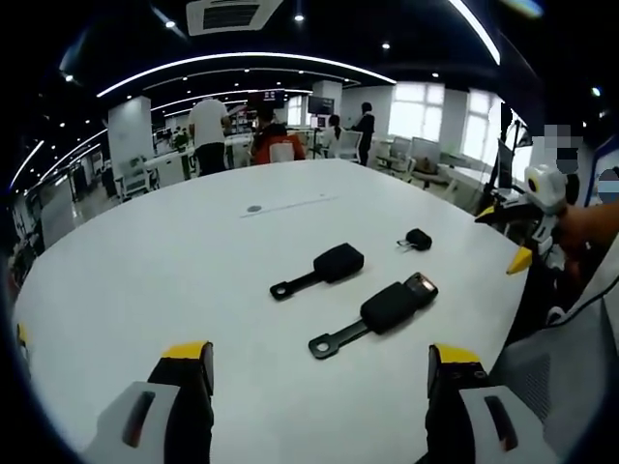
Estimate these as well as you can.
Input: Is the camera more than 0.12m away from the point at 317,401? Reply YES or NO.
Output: YES.
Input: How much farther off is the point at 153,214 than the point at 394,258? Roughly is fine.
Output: Approximately 0.12m.
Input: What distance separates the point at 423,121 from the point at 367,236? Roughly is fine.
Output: Approximately 5.10m.
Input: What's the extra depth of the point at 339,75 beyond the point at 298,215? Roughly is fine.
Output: Approximately 3.79m.
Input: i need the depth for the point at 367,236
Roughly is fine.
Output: Approximately 0.43m.
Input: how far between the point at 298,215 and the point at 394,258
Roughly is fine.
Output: Approximately 0.25m.
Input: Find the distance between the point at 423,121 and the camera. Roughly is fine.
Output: Approximately 3.75m.
